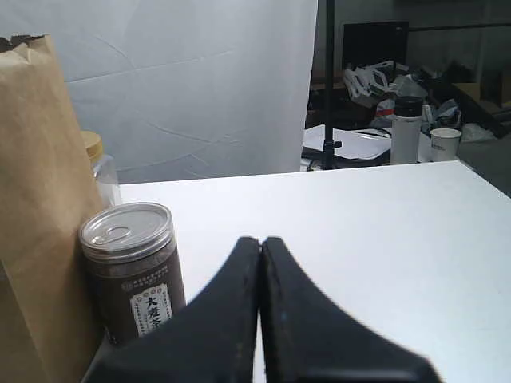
To reach the bag near <35, 216>, the hand has to go left.
In the pointing direction, the distance still to close between the jaws and the bag near <35, 216> is 13.9 cm.
